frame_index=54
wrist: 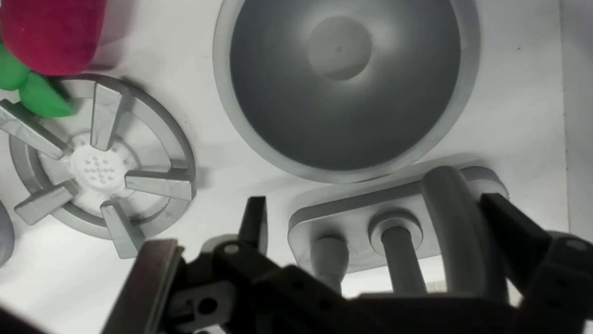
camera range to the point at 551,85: 23.5 cm
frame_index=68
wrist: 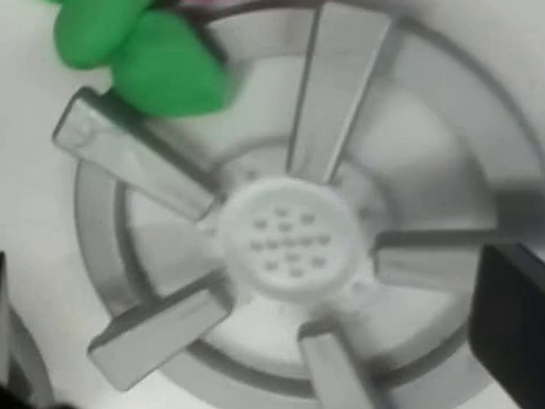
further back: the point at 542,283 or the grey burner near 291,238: The grey burner near 291,238
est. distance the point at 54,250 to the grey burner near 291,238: 8.3 cm
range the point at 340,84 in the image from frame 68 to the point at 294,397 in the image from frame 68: 10.2 cm
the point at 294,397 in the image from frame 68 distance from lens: 26.9 cm
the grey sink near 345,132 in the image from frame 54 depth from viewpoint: 25.9 cm
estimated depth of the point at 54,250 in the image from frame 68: 27.9 cm
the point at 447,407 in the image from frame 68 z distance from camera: 26.1 cm
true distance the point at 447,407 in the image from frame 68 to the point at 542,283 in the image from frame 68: 11.5 cm
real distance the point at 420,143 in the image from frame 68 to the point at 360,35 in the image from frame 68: 3.6 cm
